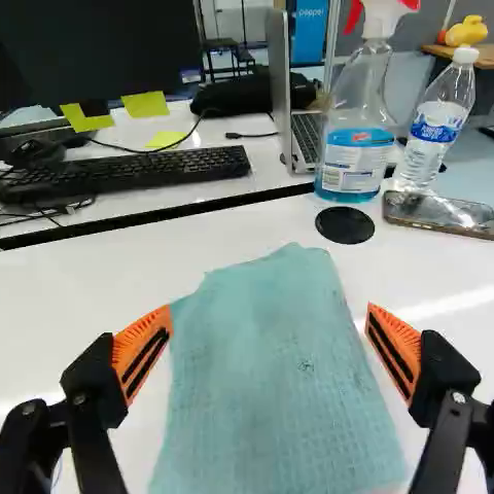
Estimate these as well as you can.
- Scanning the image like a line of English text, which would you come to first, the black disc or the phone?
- The black disc
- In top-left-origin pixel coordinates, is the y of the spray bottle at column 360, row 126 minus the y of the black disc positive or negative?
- Negative
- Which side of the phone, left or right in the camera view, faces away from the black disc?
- Right
